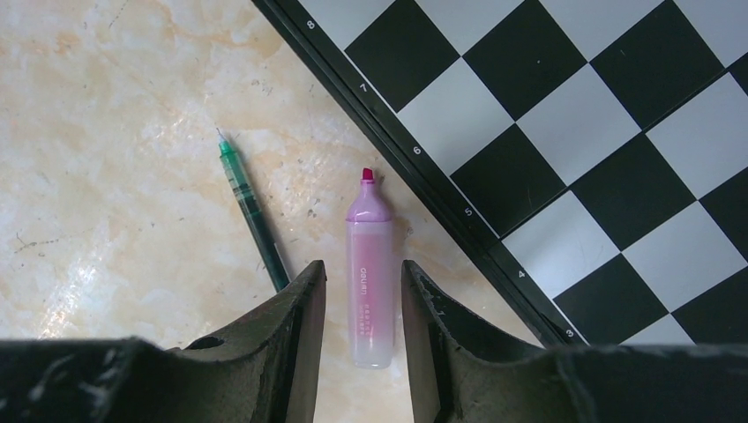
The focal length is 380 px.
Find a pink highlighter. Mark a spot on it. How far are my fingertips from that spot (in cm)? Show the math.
Where the fingertips would meet: pixel (364, 266), depth ~ 14.9 cm
Pink highlighter: pixel (370, 216), depth ~ 18.4 cm
Forward = object depth - fingertip depth = 18.4 - 14.9 = 3.5 cm
Right of the fingertips ~ 0.2 cm
Down from the fingertips ~ -1.9 cm
Distance = sqrt(forward**2 + right**2 + down**2) = sqrt(3.5**2 + 0.2**2 + (-1.9)**2) = 4.0 cm
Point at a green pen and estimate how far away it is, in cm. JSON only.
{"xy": [229, 158], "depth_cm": 19.3}
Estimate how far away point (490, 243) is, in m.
0.171
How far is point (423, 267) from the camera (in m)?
0.198
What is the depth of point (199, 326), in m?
0.222
